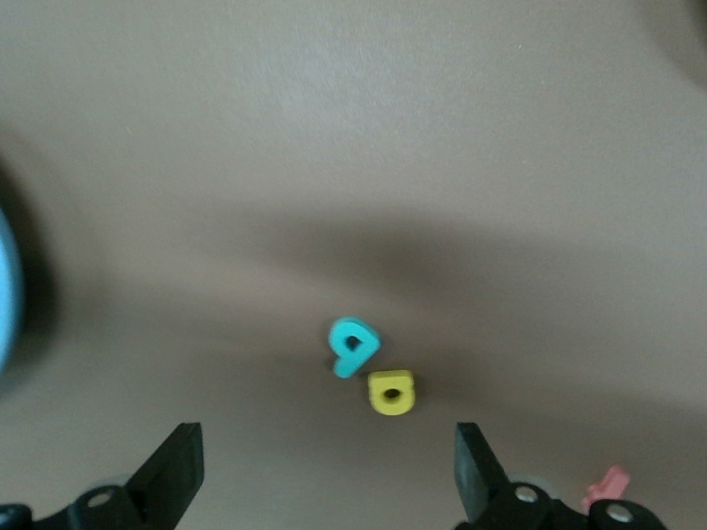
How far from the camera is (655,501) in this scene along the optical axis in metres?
0.26

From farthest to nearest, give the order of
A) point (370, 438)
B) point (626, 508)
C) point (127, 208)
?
point (370, 438) > point (127, 208) > point (626, 508)

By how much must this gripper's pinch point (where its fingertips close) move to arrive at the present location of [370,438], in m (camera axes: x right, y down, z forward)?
(0.019, 0.041, 0.096)

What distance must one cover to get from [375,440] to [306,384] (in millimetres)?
55

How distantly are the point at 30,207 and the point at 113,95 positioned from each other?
0.08 m

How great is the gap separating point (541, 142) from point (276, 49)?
0.456 feet

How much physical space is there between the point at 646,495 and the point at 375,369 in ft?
0.62

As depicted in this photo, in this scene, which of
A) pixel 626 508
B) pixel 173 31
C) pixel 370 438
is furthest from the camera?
pixel 370 438

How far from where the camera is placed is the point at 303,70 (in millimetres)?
209

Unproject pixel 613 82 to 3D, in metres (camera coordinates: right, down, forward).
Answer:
(0.124, -0.091, 0.205)

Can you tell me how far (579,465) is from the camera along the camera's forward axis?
0.849ft

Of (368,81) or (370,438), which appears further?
(370,438)

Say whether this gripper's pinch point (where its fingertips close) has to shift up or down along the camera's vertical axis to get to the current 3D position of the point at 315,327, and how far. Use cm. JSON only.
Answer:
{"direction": "up", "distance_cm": 3.0}

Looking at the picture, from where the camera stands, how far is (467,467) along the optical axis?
0.13 metres

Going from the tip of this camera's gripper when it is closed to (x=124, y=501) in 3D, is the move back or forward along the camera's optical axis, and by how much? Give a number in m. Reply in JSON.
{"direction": "back", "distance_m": 0.062}

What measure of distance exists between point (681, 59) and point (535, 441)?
21.5 cm

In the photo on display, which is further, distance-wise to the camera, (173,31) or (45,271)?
(45,271)

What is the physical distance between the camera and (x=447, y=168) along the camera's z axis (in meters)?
0.22

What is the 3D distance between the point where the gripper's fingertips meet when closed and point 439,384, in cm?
10.3

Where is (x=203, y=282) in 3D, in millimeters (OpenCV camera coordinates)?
(-85, 7, 239)

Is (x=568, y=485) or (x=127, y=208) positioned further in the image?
(x=568, y=485)

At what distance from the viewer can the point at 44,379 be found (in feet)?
0.84

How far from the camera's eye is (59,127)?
220mm

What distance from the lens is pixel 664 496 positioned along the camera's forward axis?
26.2 centimetres

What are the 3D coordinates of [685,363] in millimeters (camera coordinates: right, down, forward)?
(186, 53, 240)

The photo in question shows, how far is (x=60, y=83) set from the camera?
0.705ft

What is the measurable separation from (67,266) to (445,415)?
0.765 feet
